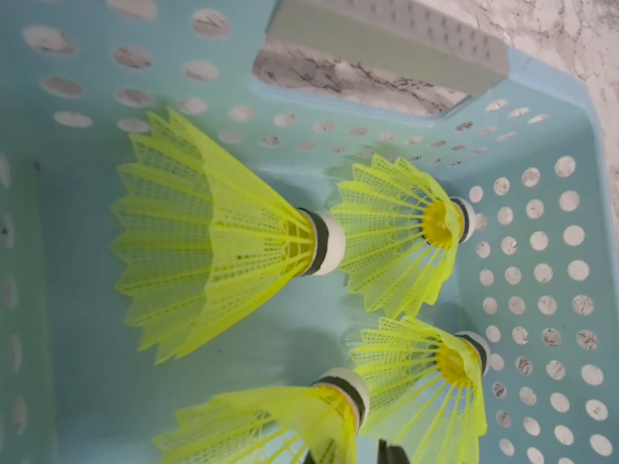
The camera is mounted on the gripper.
Operator: Relative to the camera, is the spot at (x=339, y=342) nearer than the spot at (x=349, y=382)? Answer yes or no.
Robot: no
Operator: How far do you reckon the spot at (x=282, y=219) is from the spot at (x=237, y=252) (centimeters)?
Robot: 2.2 centimetres
Operator: In this picture, how far from the camera is the spot at (x=572, y=217) (centimeters)?
Robot: 14.4 centimetres
Operator: What's the camera depth reading for the spot at (x=472, y=234) (centimeters)?
Robot: 19.0 centimetres
Operator: Which has the larger depth value, the spot at (x=237, y=252) or the spot at (x=150, y=433)?
Robot: the spot at (x=150, y=433)
